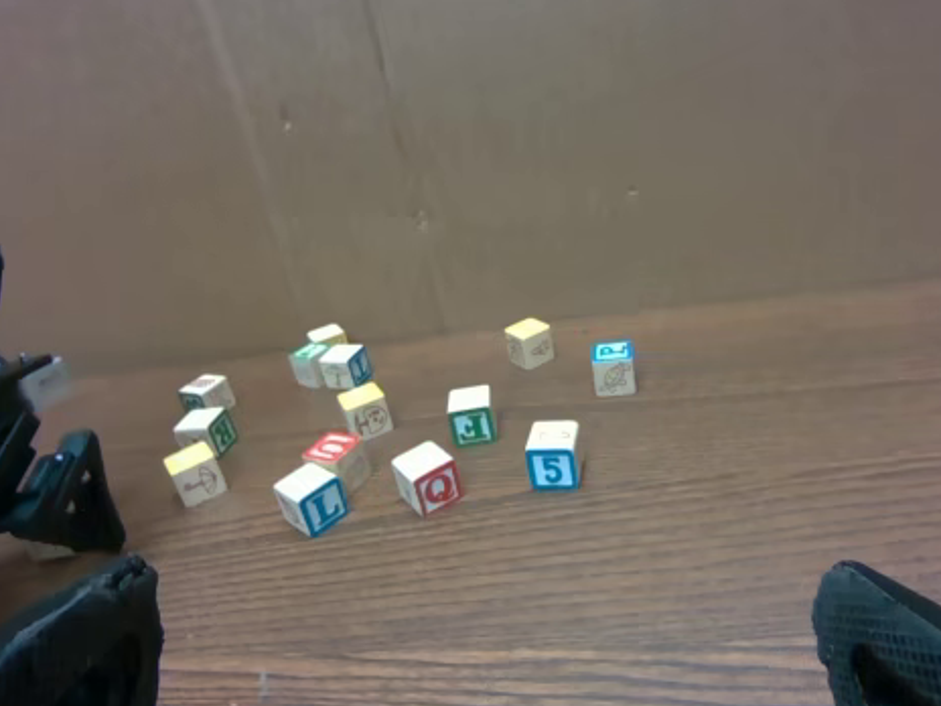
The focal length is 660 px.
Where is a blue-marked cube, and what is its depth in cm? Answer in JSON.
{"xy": [556, 435], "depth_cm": 40.3}
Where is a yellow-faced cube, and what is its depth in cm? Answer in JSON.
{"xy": [368, 414], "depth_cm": 49.0}
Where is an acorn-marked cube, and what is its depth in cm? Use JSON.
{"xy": [430, 487], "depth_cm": 40.0}
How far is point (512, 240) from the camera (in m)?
0.605
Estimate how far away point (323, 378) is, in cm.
58.9
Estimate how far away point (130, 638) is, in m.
0.088
